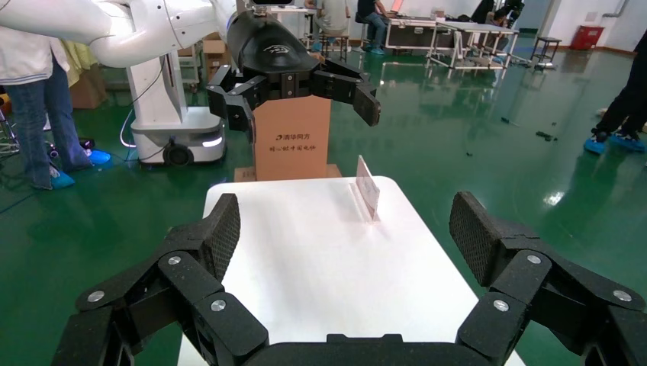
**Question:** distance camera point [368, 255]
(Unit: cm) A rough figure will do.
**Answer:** Its depth is about 76 cm.

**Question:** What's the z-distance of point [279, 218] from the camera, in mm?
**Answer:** Maybe 853 mm.

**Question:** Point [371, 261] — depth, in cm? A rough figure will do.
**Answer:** Depth: 75 cm.

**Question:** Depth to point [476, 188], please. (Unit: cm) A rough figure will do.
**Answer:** Estimated at 225 cm.

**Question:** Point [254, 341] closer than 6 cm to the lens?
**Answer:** No

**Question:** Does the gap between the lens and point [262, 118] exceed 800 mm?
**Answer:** Yes

